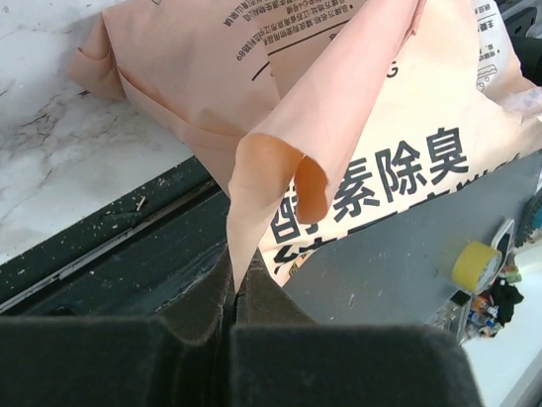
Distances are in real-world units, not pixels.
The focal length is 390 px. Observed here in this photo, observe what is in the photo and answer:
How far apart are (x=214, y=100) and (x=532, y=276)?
9.223 ft

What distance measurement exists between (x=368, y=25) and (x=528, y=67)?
393 millimetres

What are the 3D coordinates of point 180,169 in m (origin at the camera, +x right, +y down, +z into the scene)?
(-0.062, -0.023, 0.264)

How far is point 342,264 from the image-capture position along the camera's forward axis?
0.446 meters

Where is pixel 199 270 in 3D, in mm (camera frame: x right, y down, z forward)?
(-58, 54, 309)

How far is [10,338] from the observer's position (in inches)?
1.28

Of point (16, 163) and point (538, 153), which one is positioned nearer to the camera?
point (16, 163)

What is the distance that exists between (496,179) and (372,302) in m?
0.316

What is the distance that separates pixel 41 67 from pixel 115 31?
0.043 metres

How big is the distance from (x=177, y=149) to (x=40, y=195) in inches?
3.38

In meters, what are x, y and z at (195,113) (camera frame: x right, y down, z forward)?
(-0.031, -0.037, 0.157)

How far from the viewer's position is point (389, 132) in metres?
0.164

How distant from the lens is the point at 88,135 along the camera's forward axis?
0.702 feet

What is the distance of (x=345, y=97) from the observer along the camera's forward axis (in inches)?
4.13

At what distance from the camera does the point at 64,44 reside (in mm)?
189

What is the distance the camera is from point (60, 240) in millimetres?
230

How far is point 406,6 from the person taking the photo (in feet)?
0.391

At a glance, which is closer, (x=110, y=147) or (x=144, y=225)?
(x=110, y=147)

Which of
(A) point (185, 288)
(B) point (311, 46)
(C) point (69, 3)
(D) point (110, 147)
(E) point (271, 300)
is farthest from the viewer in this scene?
(A) point (185, 288)

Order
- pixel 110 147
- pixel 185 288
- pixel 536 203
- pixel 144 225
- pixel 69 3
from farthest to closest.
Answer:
1. pixel 536 203
2. pixel 185 288
3. pixel 144 225
4. pixel 110 147
5. pixel 69 3

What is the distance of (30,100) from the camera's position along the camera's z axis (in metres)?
0.189

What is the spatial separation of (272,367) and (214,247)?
28.4 centimetres

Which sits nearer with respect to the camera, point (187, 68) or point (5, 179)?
point (187, 68)
